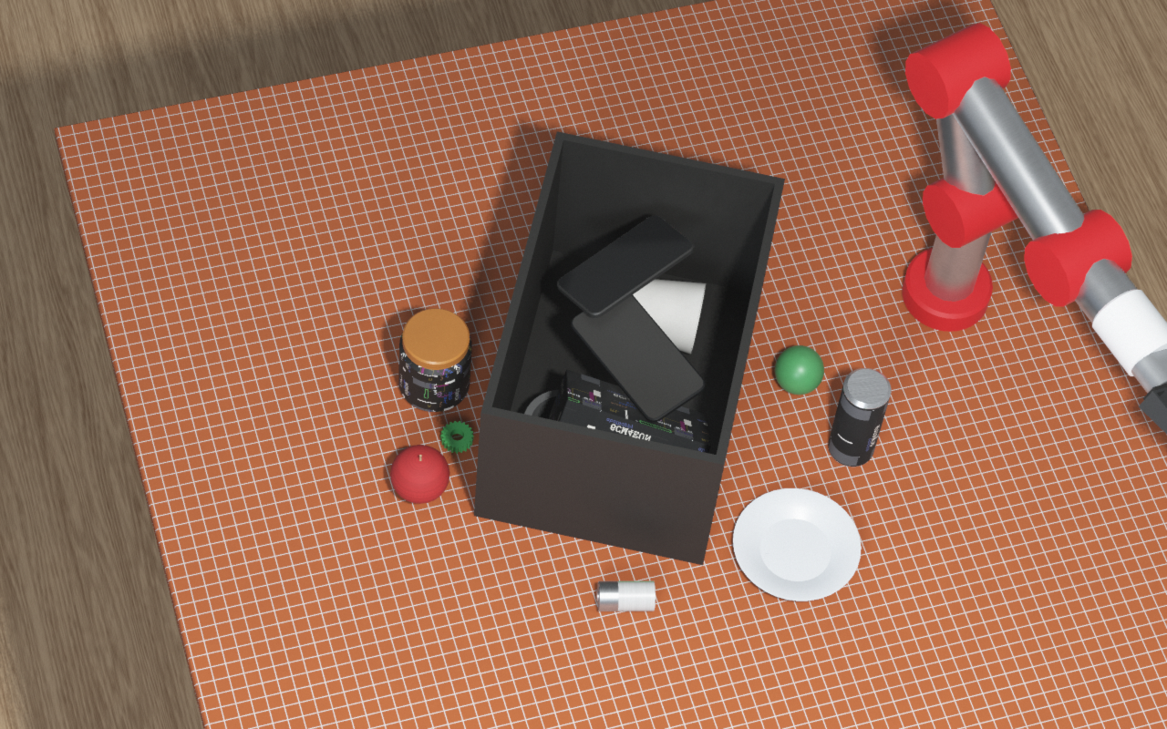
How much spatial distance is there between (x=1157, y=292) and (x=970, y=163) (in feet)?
4.654

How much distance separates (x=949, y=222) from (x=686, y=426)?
378 mm

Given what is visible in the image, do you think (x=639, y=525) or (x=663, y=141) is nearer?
(x=639, y=525)

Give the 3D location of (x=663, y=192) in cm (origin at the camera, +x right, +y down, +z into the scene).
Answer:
(9.0, -19.4, 331.3)

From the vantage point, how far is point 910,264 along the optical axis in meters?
3.439

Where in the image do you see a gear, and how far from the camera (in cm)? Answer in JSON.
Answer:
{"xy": [457, 444], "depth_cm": 329.3}

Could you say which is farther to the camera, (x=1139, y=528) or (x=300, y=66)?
(x=300, y=66)

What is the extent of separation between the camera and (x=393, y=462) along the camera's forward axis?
3.238 meters

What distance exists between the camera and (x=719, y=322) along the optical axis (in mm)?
3414

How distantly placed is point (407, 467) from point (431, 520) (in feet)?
0.237

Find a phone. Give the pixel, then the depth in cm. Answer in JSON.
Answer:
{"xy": [624, 266], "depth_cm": 325.8}

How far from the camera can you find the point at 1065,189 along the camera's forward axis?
10.344ft

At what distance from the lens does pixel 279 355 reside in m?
3.354

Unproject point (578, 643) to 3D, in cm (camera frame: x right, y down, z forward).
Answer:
(-0.5, 30.3, 318.1)

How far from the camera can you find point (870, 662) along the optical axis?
319.1 cm

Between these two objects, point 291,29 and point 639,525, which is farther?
point 291,29

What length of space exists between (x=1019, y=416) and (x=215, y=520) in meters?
0.925

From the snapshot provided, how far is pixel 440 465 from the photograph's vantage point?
10.591ft

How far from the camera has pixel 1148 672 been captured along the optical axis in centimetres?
320.7
